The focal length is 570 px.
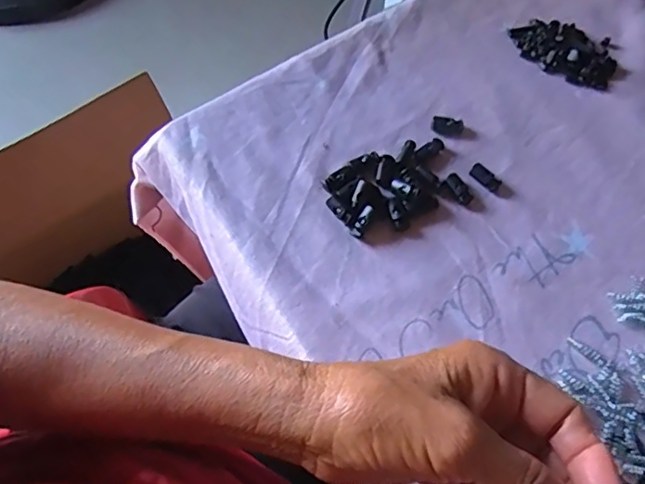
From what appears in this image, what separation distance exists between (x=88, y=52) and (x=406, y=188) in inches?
42.81

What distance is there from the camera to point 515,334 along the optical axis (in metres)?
0.329

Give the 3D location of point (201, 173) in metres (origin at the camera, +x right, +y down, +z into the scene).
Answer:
(-0.076, -0.043, 0.355)

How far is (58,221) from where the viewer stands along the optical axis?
0.668 meters

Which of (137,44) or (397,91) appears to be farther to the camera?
(137,44)

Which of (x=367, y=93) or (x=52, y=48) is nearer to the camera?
(x=367, y=93)

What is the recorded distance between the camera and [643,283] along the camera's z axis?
34.3cm

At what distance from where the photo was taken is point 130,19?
3.925ft

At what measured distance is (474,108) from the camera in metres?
0.388

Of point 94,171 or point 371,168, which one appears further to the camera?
point 94,171

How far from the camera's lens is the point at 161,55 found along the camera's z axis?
132.3 centimetres

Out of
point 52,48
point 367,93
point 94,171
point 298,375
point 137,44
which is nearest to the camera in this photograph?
point 298,375

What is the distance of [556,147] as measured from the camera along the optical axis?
1.248 ft

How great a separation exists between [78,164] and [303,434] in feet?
1.732

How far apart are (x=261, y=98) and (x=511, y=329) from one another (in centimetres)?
21.7

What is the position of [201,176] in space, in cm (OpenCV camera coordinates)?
(-7.6, -4.1, 35.5)

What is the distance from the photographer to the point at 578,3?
43.7cm

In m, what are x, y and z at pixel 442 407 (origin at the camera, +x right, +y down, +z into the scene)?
(0.047, 0.065, 0.225)

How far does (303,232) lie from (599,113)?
0.732 ft

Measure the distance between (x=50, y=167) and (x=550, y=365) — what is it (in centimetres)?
56.1

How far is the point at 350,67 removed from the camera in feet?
1.305

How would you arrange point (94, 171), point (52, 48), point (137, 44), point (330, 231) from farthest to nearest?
point (137, 44)
point (52, 48)
point (94, 171)
point (330, 231)

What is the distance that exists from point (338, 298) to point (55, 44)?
1.080m
